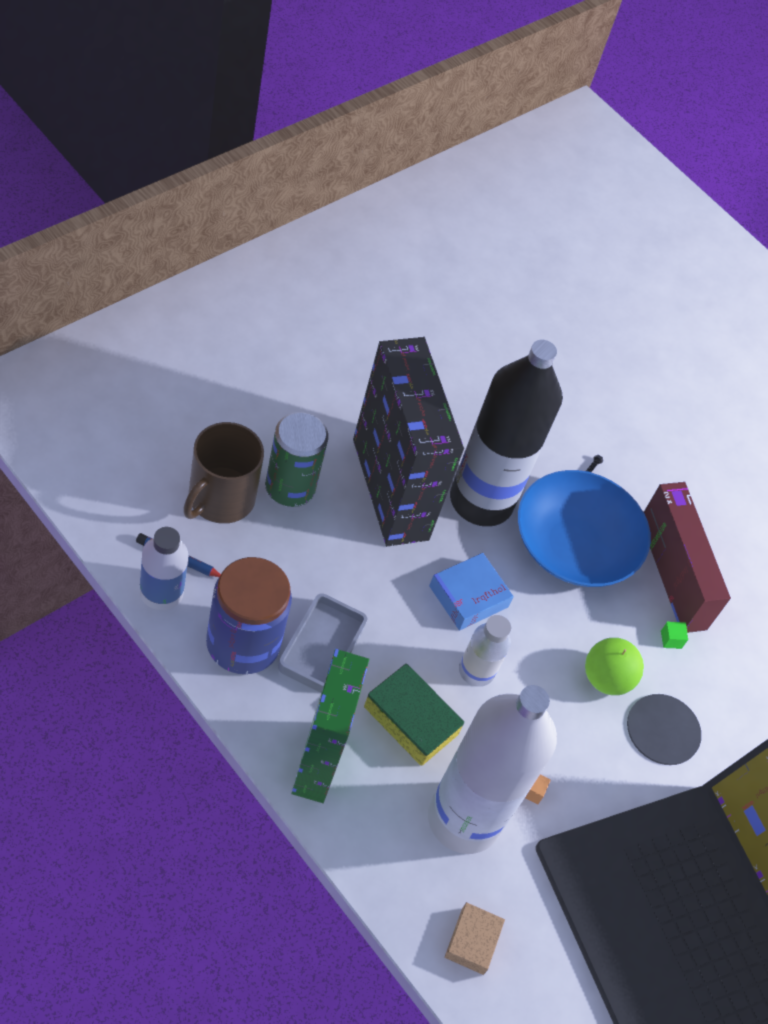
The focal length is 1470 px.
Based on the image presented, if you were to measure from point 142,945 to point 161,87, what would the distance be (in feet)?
4.968

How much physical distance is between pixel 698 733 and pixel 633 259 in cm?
78.7

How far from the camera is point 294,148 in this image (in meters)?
2.026

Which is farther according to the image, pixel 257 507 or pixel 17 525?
pixel 17 525

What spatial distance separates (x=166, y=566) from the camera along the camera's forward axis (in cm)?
169.9

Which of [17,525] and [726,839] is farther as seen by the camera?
[17,525]

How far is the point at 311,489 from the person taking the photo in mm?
1866

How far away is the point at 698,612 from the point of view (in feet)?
6.037

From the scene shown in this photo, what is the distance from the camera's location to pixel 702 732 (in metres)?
1.812

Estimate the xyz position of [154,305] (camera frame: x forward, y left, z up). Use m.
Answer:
(2.029, 0.316, 0.284)

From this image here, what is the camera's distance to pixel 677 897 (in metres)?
1.674

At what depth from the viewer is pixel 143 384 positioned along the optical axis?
6.404 feet

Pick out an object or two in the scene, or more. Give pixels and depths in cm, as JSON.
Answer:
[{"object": "can", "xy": [296, 459], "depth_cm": 179.5}, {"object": "tray", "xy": [321, 640], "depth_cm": 178.6}]

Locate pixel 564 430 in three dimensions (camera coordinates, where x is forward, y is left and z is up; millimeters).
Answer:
(2035, -249, 113)

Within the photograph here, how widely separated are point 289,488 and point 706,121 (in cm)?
221.8

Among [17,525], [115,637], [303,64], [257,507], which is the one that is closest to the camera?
[257,507]

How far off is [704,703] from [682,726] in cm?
5.0

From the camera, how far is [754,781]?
170.3cm
